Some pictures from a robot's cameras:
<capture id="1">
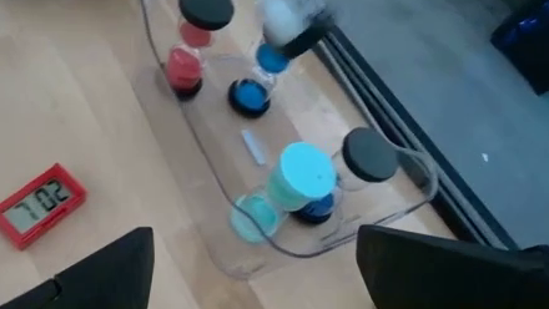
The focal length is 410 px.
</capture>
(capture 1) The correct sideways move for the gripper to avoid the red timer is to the right.
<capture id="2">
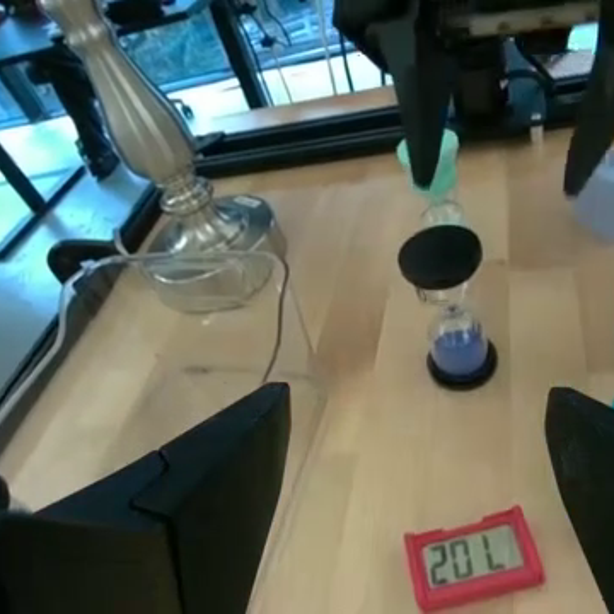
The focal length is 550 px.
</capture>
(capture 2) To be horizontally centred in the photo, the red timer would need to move left.
